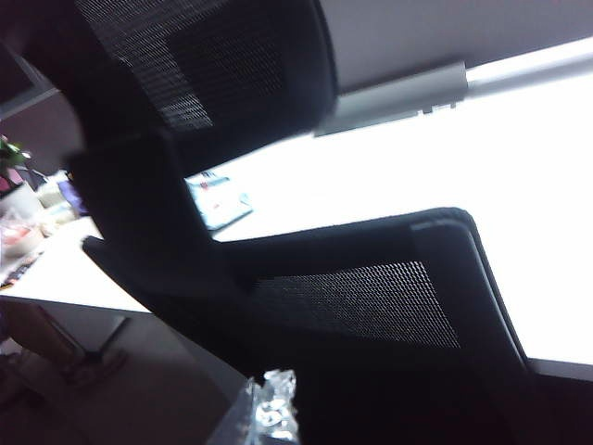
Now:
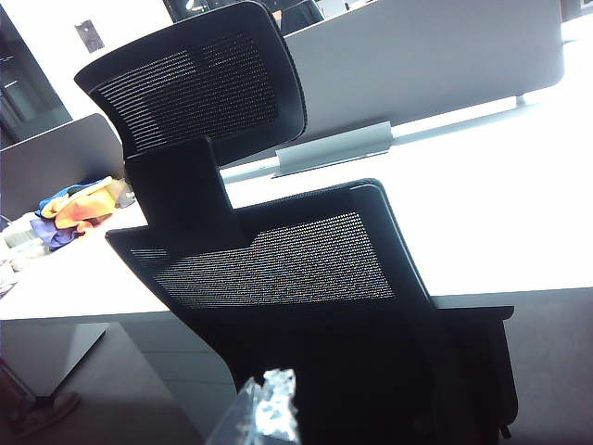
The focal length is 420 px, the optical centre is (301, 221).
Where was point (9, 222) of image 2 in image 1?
[45, 178]
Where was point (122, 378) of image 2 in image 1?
[167, 336]
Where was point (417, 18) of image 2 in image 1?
out of view
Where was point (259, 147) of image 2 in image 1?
[261, 140]
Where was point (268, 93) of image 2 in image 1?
[269, 43]
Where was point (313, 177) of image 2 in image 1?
[362, 140]
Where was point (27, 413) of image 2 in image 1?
[77, 366]
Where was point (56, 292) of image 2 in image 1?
[76, 270]
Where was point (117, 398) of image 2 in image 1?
[161, 356]
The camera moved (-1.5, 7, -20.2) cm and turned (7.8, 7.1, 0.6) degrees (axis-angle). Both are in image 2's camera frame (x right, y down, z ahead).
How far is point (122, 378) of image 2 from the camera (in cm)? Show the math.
Same point in image 1: (167, 336)
Lens distortion: small
Corrected for the turn = (167, 336) rotated by (-7.8, -7.1, -0.6) degrees = (100, 410)
Parallax in y = 410 - 378 = 32 px
Pixels from centre = 410 - 221 = 189 px
Depth = (focal length × move down - pixels from centre × move ahead) / parallax = (420 × 7 - 189 × (-20.2)) / 32 = (2940 - (-3817.8)) / 32 = 6757.8 / 32 = 211.2 cm
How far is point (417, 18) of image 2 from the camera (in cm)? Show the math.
Same point in image 1: out of view, so can't triangulate
Estimated depth ≈ 101.5 cm
